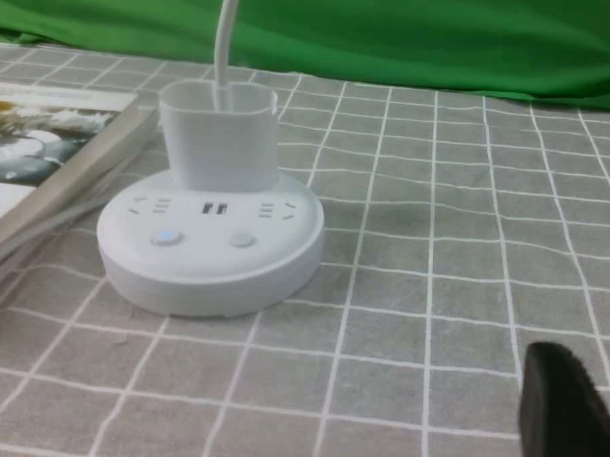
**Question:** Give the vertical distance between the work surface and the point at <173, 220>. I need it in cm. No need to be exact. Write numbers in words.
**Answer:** three centimetres

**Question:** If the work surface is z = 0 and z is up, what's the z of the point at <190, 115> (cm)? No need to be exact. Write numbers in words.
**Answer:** eight centimetres

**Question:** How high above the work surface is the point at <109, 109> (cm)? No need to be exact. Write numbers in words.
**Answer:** four centimetres

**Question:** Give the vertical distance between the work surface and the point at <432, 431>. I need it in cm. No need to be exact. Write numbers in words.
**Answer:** zero centimetres

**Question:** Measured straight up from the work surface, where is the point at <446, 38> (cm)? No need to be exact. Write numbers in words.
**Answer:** five centimetres

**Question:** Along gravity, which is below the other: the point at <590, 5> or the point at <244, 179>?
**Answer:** the point at <244, 179>

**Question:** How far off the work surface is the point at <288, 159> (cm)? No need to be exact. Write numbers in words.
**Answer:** zero centimetres

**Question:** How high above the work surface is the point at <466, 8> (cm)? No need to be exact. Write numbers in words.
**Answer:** eight centimetres

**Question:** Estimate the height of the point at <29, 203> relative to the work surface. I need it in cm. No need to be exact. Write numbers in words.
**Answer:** three centimetres

